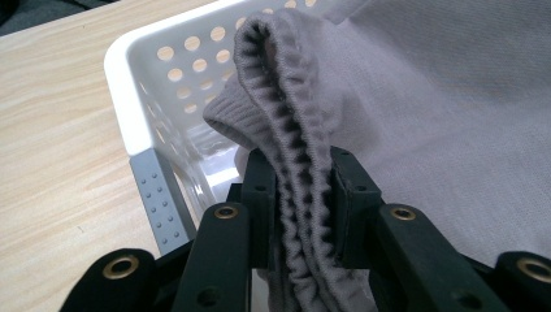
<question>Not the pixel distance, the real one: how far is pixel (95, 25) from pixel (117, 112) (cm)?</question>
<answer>approx. 19.8cm</answer>
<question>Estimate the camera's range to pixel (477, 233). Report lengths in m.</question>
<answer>approx. 0.100m</answer>
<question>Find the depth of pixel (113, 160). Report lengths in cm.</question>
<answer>approx. 19.8cm</answer>
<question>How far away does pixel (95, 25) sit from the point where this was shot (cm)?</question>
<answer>approx. 25.5cm</answer>
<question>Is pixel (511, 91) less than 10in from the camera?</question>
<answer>yes</answer>
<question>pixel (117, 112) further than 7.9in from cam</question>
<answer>no</answer>
